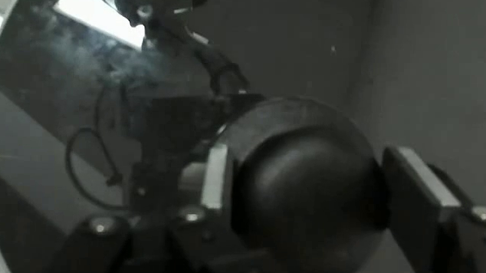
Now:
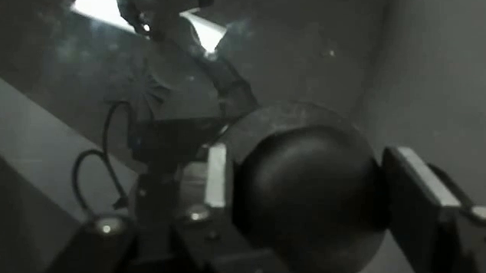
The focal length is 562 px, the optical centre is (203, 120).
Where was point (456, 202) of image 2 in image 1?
on the gripper
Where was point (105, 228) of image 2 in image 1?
on the gripper
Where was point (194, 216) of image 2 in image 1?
on the gripper
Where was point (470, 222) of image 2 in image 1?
on the gripper
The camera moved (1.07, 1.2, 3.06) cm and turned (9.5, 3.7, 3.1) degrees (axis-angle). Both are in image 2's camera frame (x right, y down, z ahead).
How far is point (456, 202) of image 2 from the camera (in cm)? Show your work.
Same point in image 1: it moves with the camera, so can't triangulate
Depth by eye ≈ 13.4 cm
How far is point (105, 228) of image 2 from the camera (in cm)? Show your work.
Same point in image 1: it moves with the camera, so can't triangulate
Depth by eye ≈ 11.6 cm
